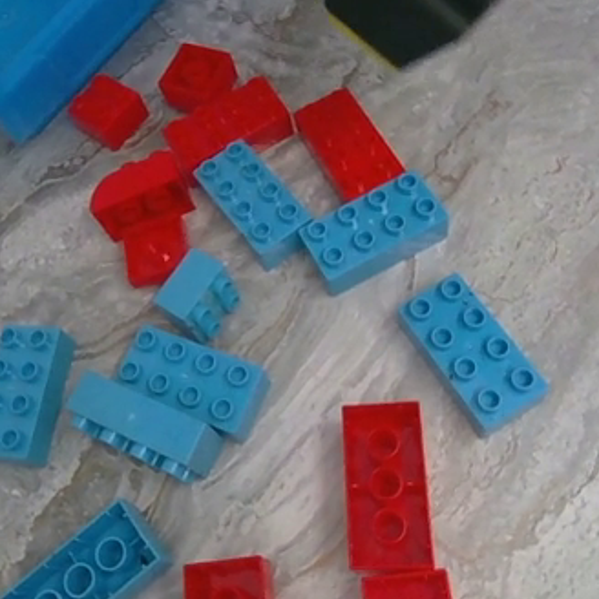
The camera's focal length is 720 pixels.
- the long red lego at pixel column 388, row 497 depth: 276 mm
- true length of the long red lego at pixel column 388, row 497: 63 mm
- the long red lego at pixel column 388, row 497 aperture needed: 31 mm
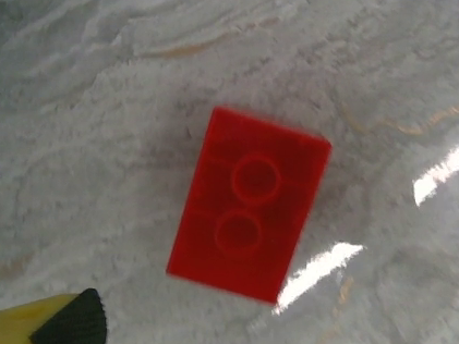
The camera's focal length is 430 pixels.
- the small square at pixel column 260, row 169 depth: 113 mm
- true length of the small square at pixel column 260, row 169: 47 mm
- the small square at pixel column 260, row 169 aperture needed: 32 mm
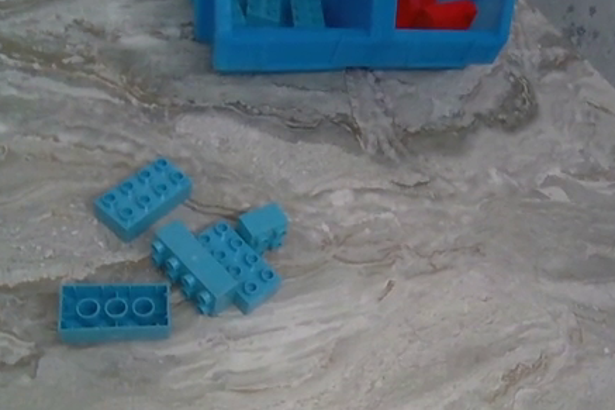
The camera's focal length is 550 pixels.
- the long light blue studded brick at pixel column 128, row 209 depth: 379 mm
- true length of the long light blue studded brick at pixel column 128, row 209: 66 mm
- the long light blue studded brick at pixel column 128, row 209 aperture needed: 34 mm
